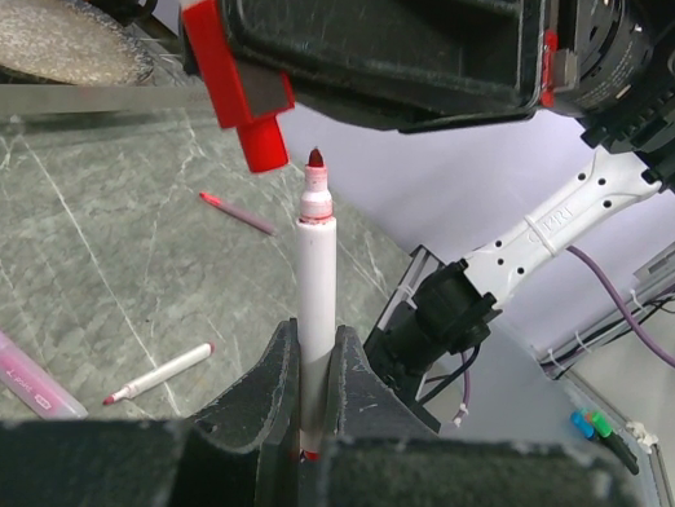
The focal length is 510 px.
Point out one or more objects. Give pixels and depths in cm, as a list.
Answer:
- cap (263,137): 10.7 cm
- white-barrelled pen (317,267): 11.1 cm

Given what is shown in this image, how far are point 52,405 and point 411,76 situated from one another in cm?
33.8

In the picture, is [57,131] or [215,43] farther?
[57,131]

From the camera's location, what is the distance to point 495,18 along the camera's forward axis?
0.129 m

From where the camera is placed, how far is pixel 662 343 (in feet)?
2.829

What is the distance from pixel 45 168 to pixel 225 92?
485 millimetres

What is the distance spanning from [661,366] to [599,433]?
0.810ft

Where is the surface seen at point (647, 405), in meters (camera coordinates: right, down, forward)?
(0.582, 0.285, 0.922)

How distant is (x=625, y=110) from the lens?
0.251 m

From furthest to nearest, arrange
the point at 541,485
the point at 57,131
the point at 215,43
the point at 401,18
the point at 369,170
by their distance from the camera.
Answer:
the point at 369,170, the point at 57,131, the point at 401,18, the point at 215,43, the point at 541,485

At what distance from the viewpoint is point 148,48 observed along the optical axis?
2.402ft

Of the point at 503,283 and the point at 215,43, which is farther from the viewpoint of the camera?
the point at 503,283

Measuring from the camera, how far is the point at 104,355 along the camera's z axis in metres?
0.405

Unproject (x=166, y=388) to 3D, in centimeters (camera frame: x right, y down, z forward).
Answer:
(-14.2, 11.2, 41.6)

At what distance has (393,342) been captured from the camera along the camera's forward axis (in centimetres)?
59.8

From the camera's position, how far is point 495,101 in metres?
0.128

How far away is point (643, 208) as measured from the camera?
74.5 cm
